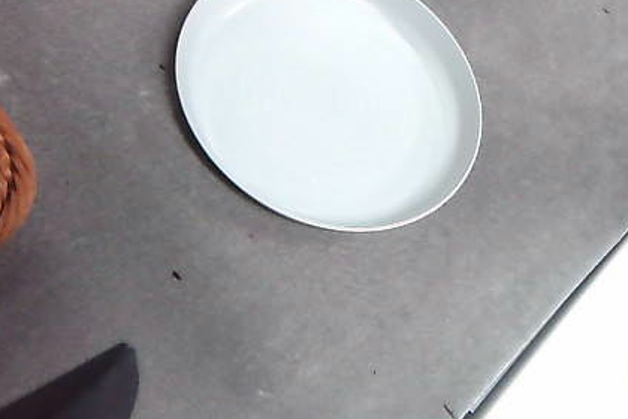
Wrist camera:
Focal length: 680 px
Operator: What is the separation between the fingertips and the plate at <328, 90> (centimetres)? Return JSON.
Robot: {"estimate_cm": 31.0}
